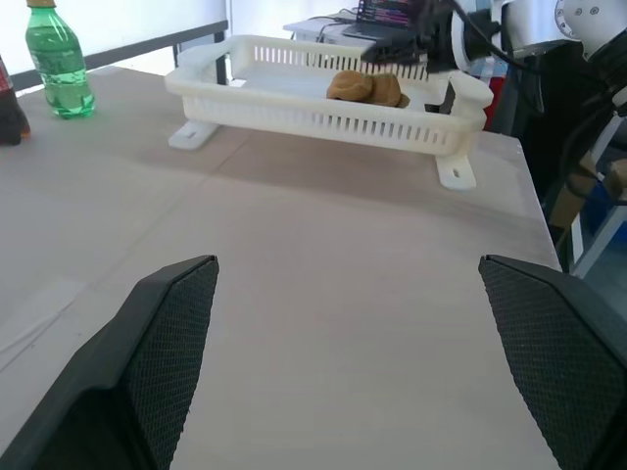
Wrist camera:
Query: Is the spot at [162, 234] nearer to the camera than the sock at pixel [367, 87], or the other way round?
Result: spot at [162, 234]
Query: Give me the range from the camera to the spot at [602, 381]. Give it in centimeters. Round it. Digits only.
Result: 6
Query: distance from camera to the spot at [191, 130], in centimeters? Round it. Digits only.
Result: 51
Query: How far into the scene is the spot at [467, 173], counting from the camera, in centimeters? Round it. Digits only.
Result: 48
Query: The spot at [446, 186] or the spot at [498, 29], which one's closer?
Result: spot at [498, 29]
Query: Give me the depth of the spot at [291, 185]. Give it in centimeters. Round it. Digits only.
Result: 45
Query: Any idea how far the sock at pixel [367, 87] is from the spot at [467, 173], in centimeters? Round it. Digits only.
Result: 17
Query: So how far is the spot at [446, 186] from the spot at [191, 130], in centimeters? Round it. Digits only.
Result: 34
